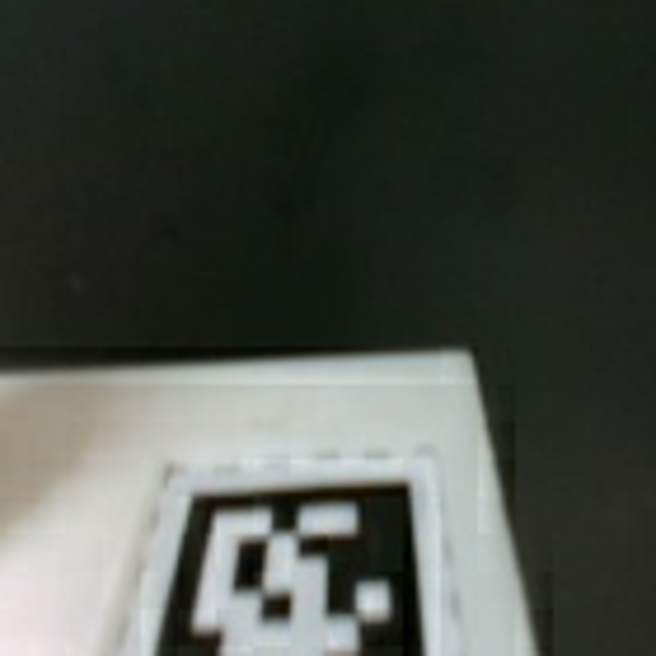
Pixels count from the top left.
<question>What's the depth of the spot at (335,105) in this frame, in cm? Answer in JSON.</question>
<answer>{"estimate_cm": 12.7}</answer>
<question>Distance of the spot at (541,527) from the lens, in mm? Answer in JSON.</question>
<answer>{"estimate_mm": 141}</answer>
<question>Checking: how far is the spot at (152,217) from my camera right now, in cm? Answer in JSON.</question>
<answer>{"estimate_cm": 13.3}</answer>
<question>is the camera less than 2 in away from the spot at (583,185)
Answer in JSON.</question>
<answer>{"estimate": false}</answer>
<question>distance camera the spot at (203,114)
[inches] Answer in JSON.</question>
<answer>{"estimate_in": 5.1}</answer>
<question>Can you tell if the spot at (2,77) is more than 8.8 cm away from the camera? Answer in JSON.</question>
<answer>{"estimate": true}</answer>
